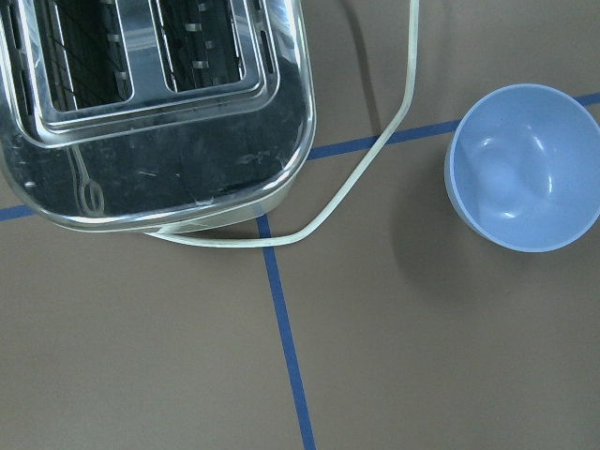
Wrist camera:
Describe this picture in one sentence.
A shiny two-slot toaster with a white cord sits near an empty light blue bowl on a grey-brown surface marked with blue lines.
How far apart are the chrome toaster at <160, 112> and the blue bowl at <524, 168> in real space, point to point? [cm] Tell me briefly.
Somewhere around 33.4 cm.
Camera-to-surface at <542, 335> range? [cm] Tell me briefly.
Its depth is about 40.1 cm.
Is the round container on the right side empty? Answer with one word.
Yes
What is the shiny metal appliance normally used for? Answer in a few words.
Toasting bread
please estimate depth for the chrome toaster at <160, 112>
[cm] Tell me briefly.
It's roughly 20.3 cm from the lens.
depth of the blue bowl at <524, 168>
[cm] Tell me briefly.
Around 39.9 cm.
